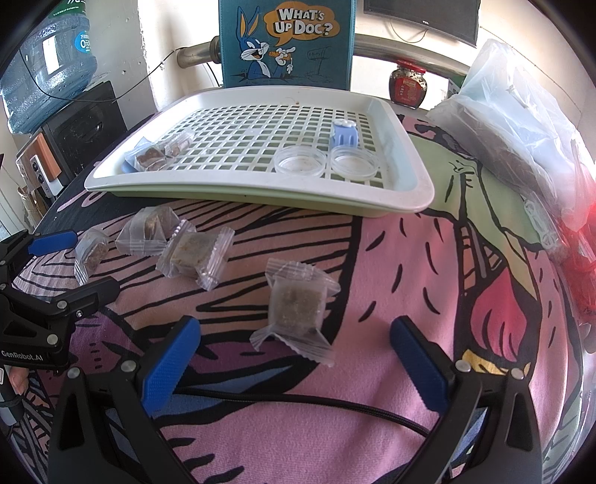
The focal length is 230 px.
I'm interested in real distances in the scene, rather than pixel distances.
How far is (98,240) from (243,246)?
12.0 cm

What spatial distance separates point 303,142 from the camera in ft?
0.680

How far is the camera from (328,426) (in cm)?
8.2

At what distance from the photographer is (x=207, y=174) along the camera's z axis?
132mm

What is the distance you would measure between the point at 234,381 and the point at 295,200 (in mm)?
115

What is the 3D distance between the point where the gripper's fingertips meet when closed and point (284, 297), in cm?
2.7

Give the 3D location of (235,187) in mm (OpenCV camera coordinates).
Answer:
(-35, -38, 128)

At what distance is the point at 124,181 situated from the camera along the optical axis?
0.138 m

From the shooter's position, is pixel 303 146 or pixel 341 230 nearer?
pixel 341 230

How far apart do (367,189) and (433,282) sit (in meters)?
0.073

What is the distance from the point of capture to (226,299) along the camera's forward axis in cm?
12.3

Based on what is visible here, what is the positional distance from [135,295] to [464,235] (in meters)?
0.249

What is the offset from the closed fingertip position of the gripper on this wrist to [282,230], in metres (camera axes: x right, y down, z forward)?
(-0.009, -0.051, 0.023)

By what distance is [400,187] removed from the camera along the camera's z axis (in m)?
0.154

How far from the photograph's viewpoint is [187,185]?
132mm

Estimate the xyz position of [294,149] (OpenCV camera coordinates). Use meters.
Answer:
(-0.001, -0.085, 0.177)

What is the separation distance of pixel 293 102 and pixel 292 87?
26 millimetres

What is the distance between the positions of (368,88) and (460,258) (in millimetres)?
502

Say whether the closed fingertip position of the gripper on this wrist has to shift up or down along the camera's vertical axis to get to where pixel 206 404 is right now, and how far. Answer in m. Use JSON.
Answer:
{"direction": "down", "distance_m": 0.038}

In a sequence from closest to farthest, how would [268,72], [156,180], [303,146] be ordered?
[156,180] → [303,146] → [268,72]

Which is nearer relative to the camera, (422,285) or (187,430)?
(187,430)

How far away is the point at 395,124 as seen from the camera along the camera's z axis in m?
0.195

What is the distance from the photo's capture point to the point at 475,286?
0.123 metres

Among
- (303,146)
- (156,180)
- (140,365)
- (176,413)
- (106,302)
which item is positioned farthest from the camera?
(303,146)

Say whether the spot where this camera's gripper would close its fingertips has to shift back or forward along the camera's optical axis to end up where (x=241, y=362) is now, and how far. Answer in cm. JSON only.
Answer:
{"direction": "back", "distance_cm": 2.7}

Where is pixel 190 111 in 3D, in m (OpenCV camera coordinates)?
(-0.170, -0.227, 0.291)
